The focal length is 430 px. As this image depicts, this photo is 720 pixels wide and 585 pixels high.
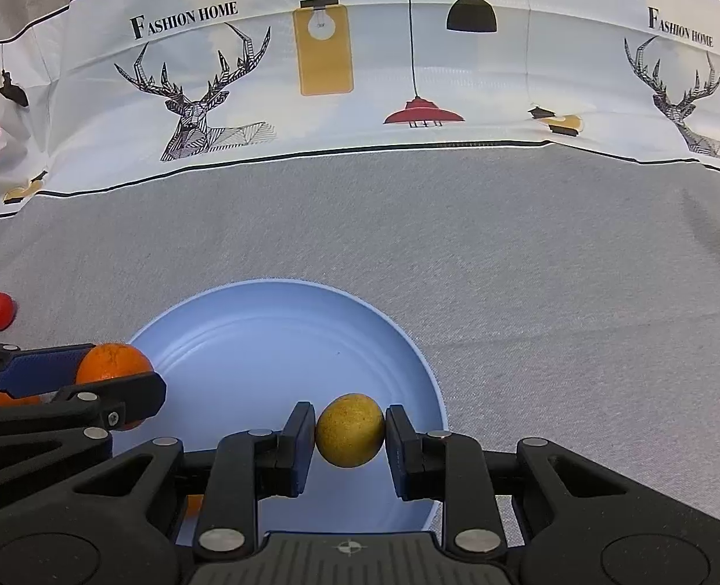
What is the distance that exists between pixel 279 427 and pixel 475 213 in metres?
0.22

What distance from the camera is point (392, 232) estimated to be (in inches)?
12.60

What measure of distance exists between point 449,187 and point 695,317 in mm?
227

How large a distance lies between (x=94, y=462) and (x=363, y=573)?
0.08 m

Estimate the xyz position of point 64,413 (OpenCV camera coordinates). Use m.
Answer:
(-0.089, 0.035, 0.104)

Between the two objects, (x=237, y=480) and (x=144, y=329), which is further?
(x=144, y=329)

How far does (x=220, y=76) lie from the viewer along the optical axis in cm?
45.3

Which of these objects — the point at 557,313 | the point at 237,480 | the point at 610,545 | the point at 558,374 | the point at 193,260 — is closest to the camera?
the point at 610,545

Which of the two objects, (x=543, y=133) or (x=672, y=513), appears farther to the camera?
(x=543, y=133)

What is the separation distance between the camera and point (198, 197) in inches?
14.26

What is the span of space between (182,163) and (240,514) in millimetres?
409

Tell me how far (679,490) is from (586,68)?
47.3cm

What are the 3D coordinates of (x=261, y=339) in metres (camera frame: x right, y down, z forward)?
(-0.060, 0.029, 0.262)

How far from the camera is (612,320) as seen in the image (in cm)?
26.1

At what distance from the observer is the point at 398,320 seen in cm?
27.1

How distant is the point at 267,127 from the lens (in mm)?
428

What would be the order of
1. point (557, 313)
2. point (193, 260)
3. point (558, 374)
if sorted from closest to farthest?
point (558, 374)
point (557, 313)
point (193, 260)

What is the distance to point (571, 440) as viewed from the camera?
0.21 meters

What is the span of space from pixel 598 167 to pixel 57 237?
52.4cm

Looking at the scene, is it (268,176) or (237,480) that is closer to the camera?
(237,480)

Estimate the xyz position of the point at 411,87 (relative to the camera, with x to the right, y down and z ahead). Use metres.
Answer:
(0.060, -0.234, 0.454)

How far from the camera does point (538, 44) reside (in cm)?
42.0

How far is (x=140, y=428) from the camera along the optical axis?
22.5cm
